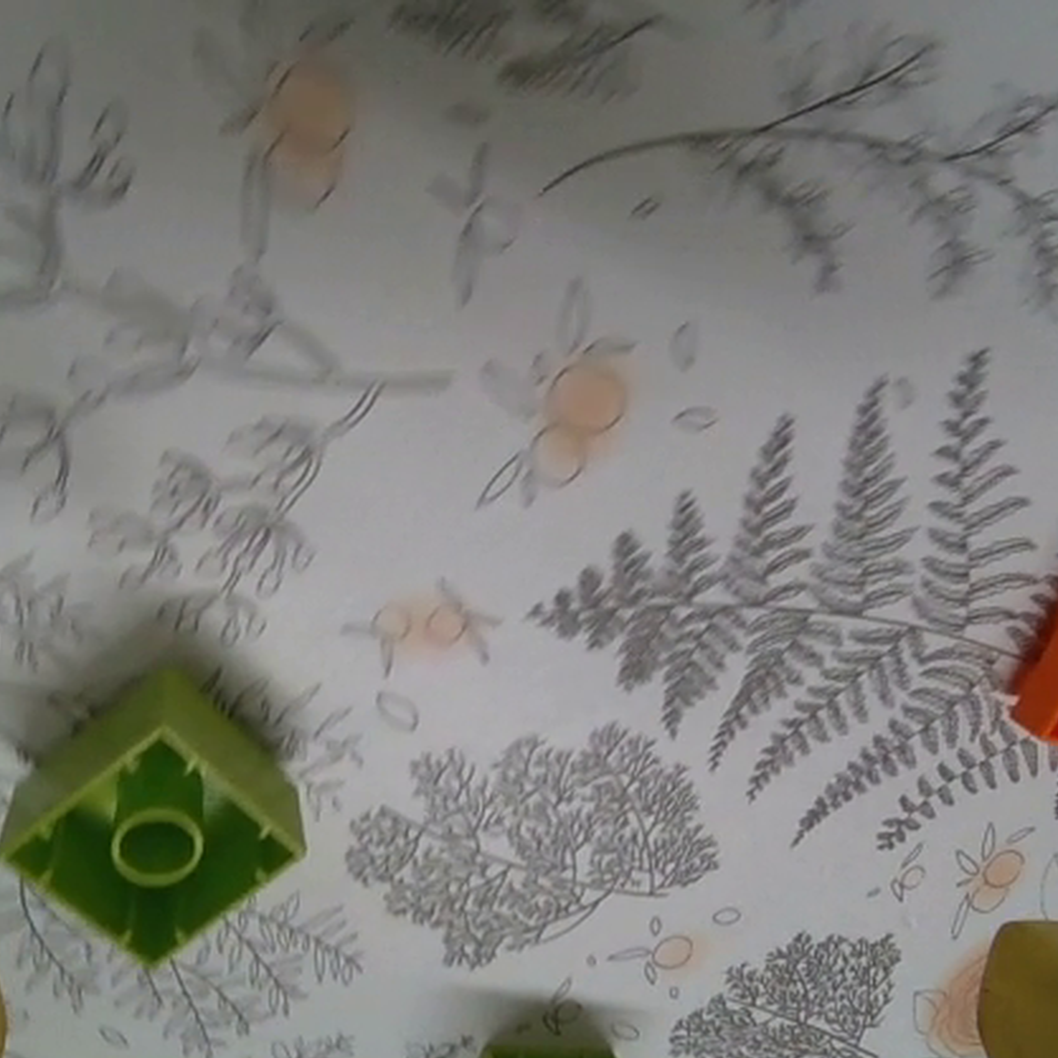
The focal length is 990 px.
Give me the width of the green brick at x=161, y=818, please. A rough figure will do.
4 cm
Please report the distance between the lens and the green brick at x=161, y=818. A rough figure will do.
14 cm
